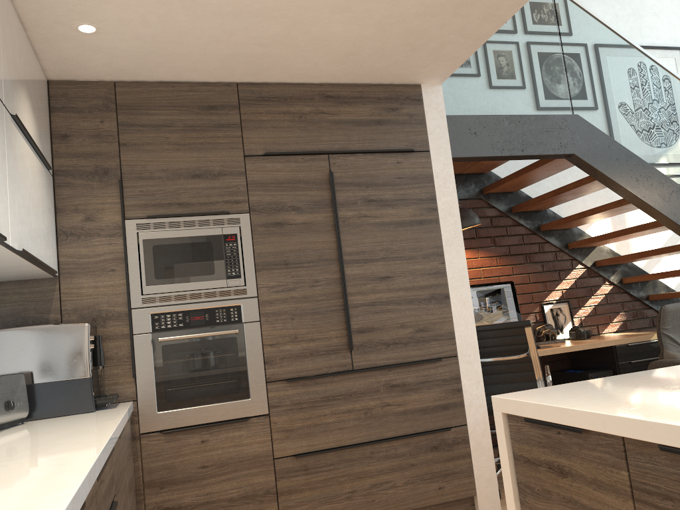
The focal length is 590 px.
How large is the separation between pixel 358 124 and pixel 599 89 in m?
1.86

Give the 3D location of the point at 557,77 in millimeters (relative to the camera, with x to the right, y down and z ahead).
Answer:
(1441, -1177, 3903)

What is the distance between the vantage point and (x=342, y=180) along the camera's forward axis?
315 cm

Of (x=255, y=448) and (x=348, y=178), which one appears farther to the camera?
(x=348, y=178)

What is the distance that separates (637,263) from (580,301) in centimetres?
72

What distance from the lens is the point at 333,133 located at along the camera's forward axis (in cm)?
318

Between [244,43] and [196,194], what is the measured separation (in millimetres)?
761

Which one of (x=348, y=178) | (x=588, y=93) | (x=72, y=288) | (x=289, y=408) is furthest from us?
(x=588, y=93)

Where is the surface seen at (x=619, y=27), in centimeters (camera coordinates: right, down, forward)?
(267, -218, 563)

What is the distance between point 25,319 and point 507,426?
2.15 metres

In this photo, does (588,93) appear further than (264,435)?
Yes

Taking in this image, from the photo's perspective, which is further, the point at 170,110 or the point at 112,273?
the point at 170,110

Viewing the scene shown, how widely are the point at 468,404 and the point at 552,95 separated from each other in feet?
6.90

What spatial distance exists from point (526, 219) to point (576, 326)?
3.19 feet

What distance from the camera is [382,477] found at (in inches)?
117

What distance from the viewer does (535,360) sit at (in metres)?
3.47

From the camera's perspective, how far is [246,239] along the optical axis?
117 inches

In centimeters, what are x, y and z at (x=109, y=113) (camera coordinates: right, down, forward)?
(-112, -69, 287)

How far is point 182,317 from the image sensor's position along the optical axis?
2.83 m

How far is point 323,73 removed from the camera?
3087mm

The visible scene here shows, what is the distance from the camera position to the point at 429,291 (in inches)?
126

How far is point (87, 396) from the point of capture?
240 centimetres

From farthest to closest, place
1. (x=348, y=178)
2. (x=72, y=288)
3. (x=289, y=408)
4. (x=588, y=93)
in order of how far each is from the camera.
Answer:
(x=588, y=93), (x=348, y=178), (x=289, y=408), (x=72, y=288)
